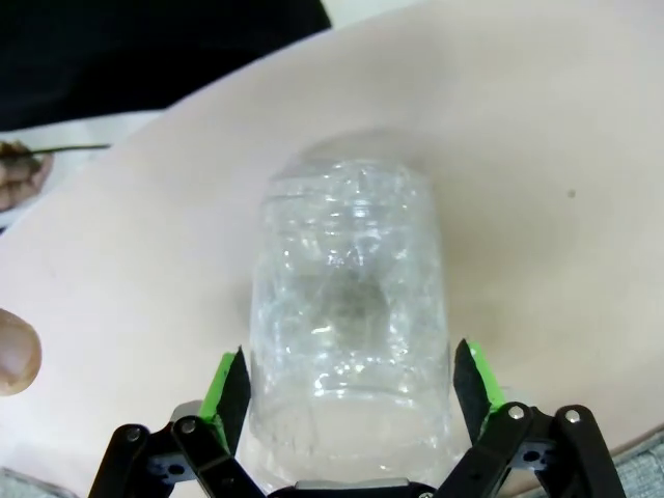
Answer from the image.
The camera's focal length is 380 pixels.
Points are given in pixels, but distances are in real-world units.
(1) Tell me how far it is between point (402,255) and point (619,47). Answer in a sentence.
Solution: Measured point to point, point (402,255) and point (619,47) are 140 millimetres apart.
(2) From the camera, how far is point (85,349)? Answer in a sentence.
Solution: Seen from the camera, point (85,349) lies at a depth of 215 millimetres.
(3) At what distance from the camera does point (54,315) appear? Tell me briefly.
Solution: The z-distance from the camera to point (54,315) is 212 millimetres.
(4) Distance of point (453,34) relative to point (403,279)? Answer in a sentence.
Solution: The segment joining point (403,279) and point (453,34) has a length of 100 millimetres.
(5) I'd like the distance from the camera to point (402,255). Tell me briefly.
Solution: The depth of point (402,255) is 142 millimetres.
